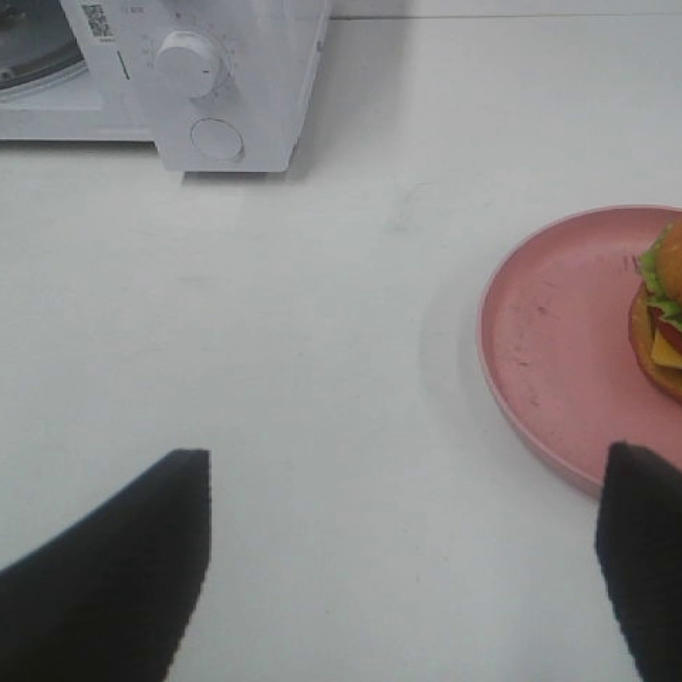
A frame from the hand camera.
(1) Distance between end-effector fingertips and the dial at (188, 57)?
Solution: 38.2 cm
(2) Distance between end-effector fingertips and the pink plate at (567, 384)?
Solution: 29.9 cm
